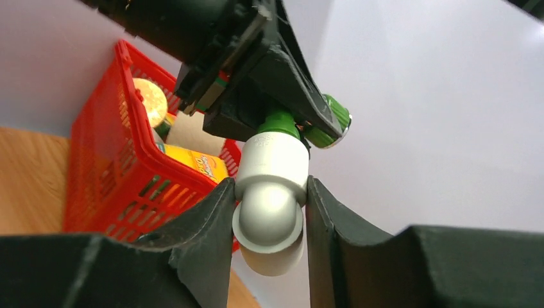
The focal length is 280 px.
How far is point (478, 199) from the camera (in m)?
0.60
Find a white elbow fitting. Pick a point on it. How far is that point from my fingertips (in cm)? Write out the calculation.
Where the fingertips would meet: pixel (258, 185), depth ≈ 14.9 cm
White elbow fitting: pixel (274, 163), depth ≈ 13.2 cm
Forward = object depth - fingertip depth = 13.2 - 14.9 = -1.7 cm
Right of the fingertips ≈ 0.9 cm
Down from the fingertips ≈ -1.3 cm
Distance = √(forward² + right² + down²) = √((-1.7)² + 0.9² + (-1.3)²) = 2.3 cm
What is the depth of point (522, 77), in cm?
59.5
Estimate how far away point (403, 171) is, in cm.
65.0
